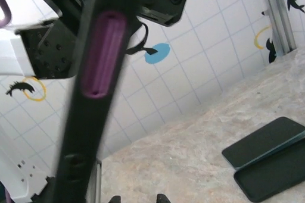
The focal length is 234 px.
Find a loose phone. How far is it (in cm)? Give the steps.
Location: (265, 142)
Edges: (228, 160), (299, 123)
Size in pixels = sqrt((299 - 228)^2 + (160 - 123)^2) = 80 px
Real size ≈ 14.5 cm
Distance = focal length * real size / size in pixels = 234 * 14.5 / 80 = 42.4 cm
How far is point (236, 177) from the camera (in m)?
0.413
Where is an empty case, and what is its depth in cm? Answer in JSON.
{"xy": [283, 169], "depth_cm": 37.6}
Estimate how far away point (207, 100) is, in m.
0.718
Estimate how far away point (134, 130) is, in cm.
80.0
